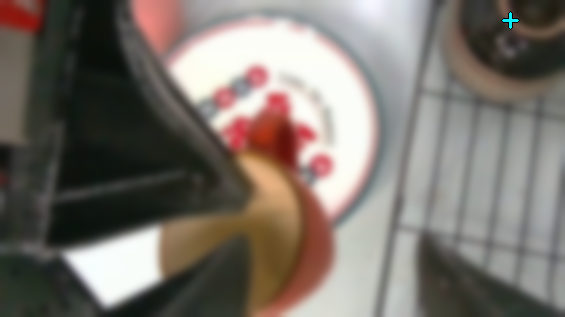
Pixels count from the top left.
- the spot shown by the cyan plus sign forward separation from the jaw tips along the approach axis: 21.9 cm
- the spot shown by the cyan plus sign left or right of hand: Right
